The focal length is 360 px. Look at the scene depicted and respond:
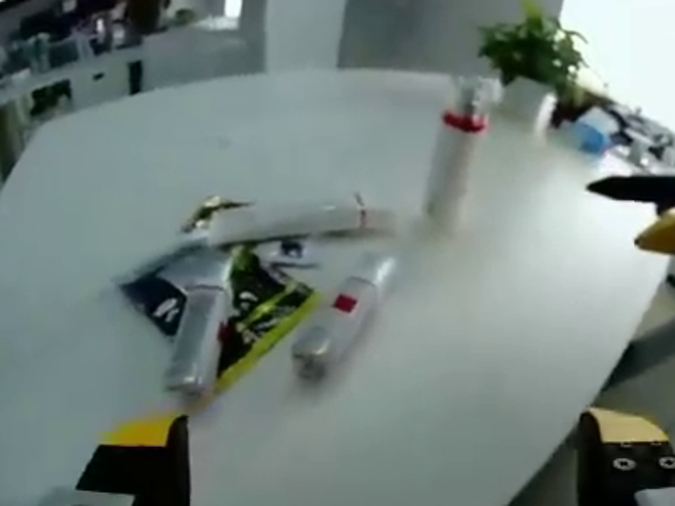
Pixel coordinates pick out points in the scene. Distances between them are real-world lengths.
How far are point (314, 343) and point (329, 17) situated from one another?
117.23 inches

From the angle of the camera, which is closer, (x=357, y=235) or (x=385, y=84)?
(x=357, y=235)

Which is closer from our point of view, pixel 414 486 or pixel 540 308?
pixel 414 486

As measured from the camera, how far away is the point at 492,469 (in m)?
0.182

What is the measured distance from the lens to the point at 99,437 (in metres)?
0.177

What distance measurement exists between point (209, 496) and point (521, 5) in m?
2.756

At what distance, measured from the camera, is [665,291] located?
1.393 m

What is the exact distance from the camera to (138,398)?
20.6 centimetres

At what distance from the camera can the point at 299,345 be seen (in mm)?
226

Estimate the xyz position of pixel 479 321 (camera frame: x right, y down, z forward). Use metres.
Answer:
(0.119, 0.058, 0.283)

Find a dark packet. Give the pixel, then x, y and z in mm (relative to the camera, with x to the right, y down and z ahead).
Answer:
[238, 306], at (-80, 42, 280)

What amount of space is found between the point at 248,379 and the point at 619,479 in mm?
221

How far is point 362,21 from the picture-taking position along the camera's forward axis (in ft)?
9.393

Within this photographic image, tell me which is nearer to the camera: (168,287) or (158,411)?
(158,411)

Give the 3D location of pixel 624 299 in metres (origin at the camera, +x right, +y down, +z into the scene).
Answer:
(0.326, 0.051, 0.312)

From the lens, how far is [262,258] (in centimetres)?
32.8

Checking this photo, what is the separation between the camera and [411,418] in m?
0.213

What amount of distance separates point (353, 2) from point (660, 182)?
11.495 feet
